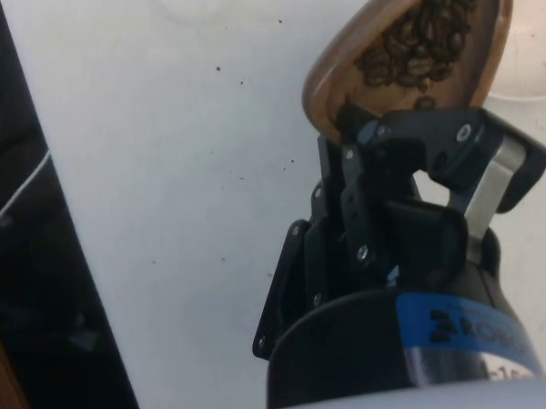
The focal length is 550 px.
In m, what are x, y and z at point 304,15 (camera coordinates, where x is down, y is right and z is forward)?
(-0.130, 0.022, 0.385)

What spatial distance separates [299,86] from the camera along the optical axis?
0.407 metres

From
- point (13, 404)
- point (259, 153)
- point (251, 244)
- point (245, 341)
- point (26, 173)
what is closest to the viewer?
point (259, 153)

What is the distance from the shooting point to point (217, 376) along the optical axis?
560 mm

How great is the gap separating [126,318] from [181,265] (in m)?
0.098

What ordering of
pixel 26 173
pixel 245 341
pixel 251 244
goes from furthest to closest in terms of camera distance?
pixel 26 173, pixel 245 341, pixel 251 244

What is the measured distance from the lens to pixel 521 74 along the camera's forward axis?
1.186ft

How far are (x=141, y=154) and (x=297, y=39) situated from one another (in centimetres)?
16.5

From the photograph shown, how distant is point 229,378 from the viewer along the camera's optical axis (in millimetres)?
557

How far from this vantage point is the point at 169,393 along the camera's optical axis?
58.9cm

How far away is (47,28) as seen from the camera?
44.0cm

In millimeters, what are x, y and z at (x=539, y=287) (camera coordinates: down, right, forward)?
(65, 206, 428)

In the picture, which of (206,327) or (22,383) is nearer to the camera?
(206,327)

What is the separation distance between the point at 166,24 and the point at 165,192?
0.139 metres

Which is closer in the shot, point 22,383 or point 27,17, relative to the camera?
point 27,17

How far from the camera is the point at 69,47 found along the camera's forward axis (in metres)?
0.442

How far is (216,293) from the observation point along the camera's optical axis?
1.681ft

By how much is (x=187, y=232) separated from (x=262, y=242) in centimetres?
7.0

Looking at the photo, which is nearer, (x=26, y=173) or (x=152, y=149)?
(x=152, y=149)

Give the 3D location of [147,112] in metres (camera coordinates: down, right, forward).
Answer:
(-0.074, -0.100, 0.449)

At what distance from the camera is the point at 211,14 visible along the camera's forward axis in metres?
0.402

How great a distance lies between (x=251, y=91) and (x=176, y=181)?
4.20 inches

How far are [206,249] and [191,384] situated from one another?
169 mm
